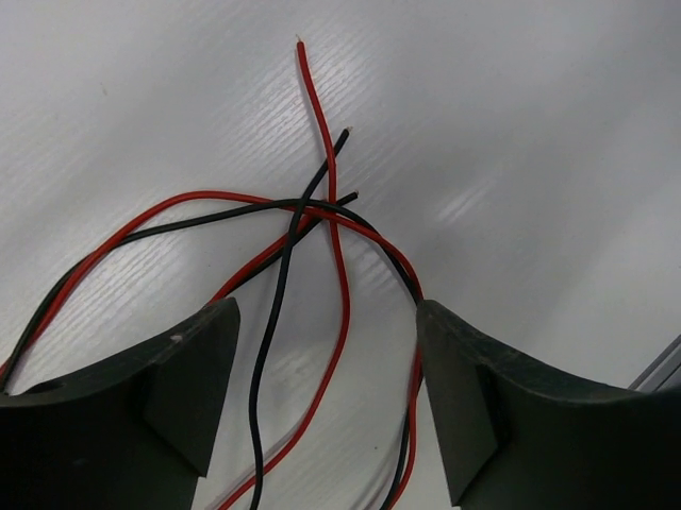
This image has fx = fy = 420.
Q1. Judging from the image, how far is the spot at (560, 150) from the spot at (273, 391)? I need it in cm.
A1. 18.4 centimeters

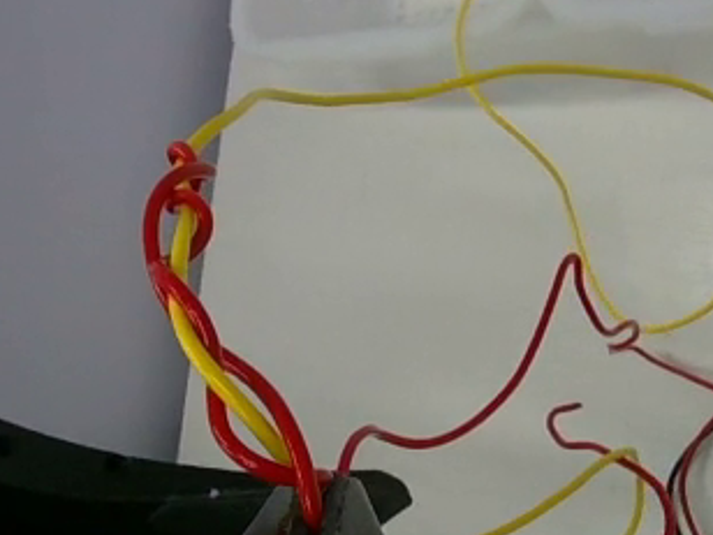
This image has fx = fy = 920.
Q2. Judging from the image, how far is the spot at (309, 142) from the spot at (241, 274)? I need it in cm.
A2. 12.9 centimeters

